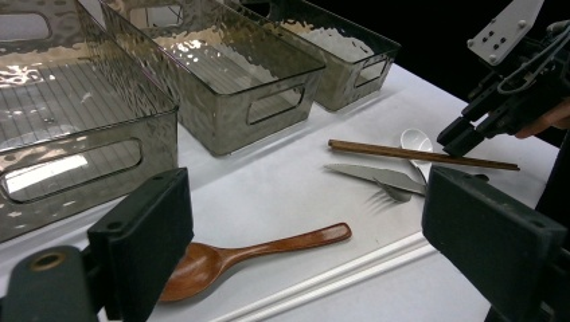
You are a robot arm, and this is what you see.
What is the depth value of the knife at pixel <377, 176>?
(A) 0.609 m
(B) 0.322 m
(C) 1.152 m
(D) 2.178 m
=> B
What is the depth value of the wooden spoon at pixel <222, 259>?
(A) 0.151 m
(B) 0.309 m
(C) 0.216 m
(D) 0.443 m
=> C
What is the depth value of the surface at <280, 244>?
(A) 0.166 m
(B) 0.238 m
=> B
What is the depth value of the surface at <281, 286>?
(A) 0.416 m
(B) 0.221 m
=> B
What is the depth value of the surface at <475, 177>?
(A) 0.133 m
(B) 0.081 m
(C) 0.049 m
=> B
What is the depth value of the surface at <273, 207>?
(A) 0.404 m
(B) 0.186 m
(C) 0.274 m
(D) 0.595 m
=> C
